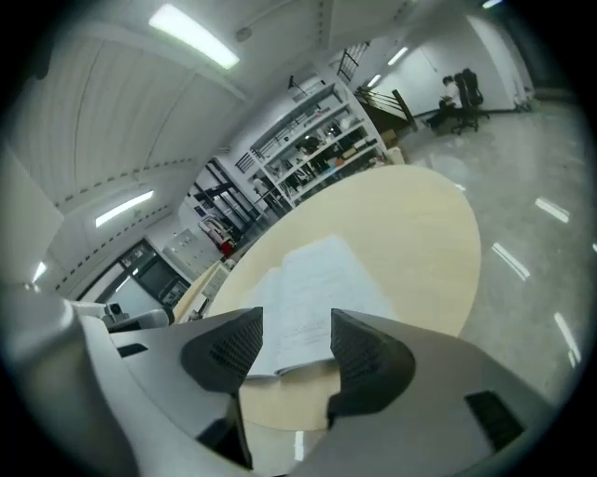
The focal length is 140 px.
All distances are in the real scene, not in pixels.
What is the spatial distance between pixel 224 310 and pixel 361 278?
0.496m

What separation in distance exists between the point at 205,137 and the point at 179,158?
0.745 m

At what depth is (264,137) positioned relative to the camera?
2.213 meters

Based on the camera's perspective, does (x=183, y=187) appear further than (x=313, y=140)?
Yes

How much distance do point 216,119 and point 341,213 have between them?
3.425 metres

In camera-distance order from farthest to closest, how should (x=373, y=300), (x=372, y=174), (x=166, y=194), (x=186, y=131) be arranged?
1. (x=166, y=194)
2. (x=186, y=131)
3. (x=372, y=174)
4. (x=373, y=300)

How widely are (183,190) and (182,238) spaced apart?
4.425ft

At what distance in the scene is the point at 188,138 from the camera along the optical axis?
200.8cm

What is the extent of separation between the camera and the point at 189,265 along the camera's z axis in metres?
3.165

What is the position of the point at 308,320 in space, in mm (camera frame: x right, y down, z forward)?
(24, 137, 225)

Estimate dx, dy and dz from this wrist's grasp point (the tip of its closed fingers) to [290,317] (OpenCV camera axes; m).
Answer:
(-0.001, 0.091, 0.145)

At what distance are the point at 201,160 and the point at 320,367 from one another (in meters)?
4.102

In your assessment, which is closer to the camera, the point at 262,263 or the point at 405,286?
the point at 405,286

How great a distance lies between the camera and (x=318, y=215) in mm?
578

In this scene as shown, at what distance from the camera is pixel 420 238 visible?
190 mm

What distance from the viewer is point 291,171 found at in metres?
2.365

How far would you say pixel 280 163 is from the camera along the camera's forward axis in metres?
2.690

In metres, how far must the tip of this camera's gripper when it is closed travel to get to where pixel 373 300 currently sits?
0.145

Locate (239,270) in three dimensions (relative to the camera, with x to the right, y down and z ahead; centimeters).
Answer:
(-29.5, 15.4, 71.9)

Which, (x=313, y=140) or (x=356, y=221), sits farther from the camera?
(x=313, y=140)

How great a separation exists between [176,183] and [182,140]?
137.7cm

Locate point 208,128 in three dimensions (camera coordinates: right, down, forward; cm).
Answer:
(-179.2, -237.8, 219.3)

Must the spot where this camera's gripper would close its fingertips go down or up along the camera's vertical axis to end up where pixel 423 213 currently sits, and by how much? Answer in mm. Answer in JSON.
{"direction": "up", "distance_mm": 108}

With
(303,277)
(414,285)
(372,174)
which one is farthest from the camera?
(372,174)

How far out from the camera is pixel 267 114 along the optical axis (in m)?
6.031

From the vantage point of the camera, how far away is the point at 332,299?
0.754 feet

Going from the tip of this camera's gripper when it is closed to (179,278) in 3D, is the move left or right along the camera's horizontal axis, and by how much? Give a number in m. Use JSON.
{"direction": "left", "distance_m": 3.356}
